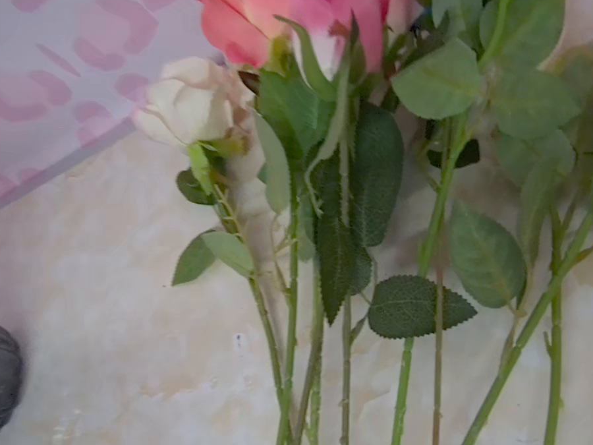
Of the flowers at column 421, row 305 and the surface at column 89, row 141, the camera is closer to the flowers at column 421, row 305.
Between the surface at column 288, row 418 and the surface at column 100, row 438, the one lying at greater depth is the surface at column 100, row 438.
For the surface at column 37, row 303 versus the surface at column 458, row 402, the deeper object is the surface at column 37, row 303.
